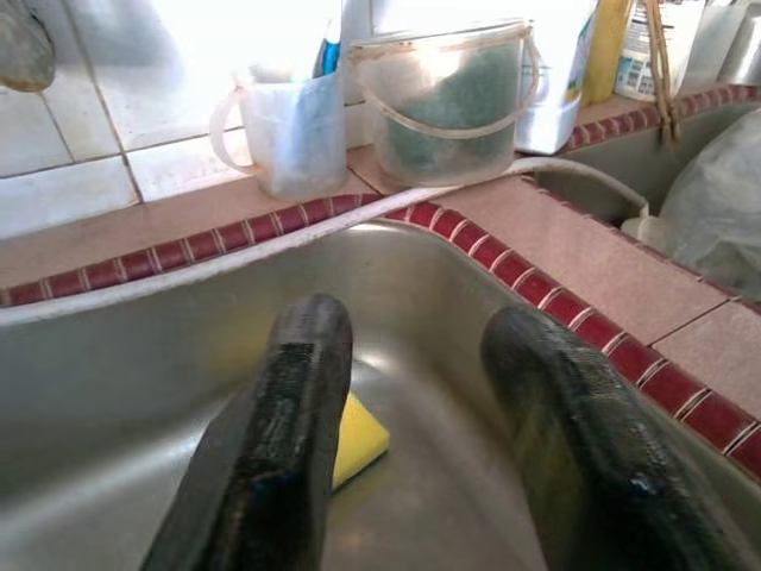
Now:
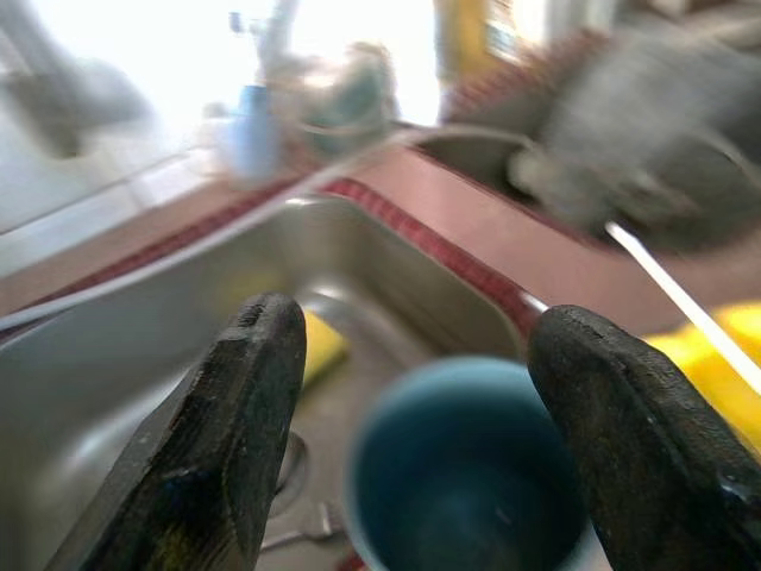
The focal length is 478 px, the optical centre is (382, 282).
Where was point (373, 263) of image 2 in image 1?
[452, 333]
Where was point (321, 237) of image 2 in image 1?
[382, 283]
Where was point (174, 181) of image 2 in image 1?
[190, 169]
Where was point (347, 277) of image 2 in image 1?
[402, 344]
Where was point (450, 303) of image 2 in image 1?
hidden
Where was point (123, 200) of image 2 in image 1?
[112, 182]
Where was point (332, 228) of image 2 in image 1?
[400, 274]
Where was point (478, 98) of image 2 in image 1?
[603, 138]
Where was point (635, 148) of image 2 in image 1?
out of view
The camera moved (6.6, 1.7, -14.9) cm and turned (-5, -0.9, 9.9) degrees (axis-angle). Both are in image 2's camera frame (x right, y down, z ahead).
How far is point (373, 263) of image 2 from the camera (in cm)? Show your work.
Same point in image 1: (452, 333)
Lens distortion: small
Without the rotation = (452, 333) rotated by (5, 0.9, -9.9) degrees = (463, 278)
Disparity in x = 463 - 373 = 90 px
Pixels from centre = 463 - 382 = 81 px
Depth = (focal length · move right - pixels from centre · move ahead) / disparity = (478 · 6.6 - 81 · (-14.9)) / 90 = (3154.8 - (-1206.9)) / 90 = 4361.7 / 90 = 48.5 cm
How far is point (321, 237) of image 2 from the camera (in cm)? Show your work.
Same point in image 1: (382, 283)
Lens distortion: small
Without the rotation = (382, 283) rotated by (5, 0.9, -9.9) degrees = (386, 241)
Disparity in x = 386 - 321 = 65 px
Pixels from centre = 386 - 382 = 4 px
Depth = (focal length · move right - pixels from centre · move ahead) / disparity = (478 · 6.6 - 4 · (-14.9)) / 65 = (3154.8 - (-59.6)) / 65 = 3214.4 / 65 = 49.5 cm
